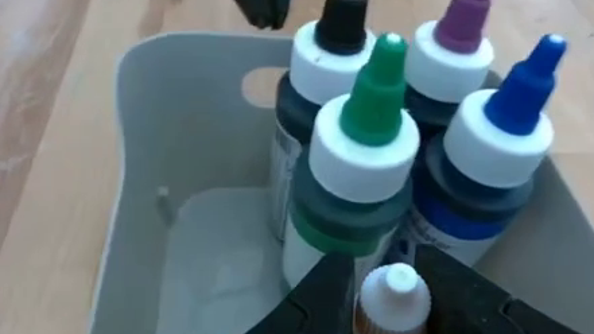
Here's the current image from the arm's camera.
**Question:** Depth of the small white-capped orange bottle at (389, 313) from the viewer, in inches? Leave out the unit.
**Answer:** 3.3

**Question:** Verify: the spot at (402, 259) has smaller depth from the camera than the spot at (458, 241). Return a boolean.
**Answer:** False

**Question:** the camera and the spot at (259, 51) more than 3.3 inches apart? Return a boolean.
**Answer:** True

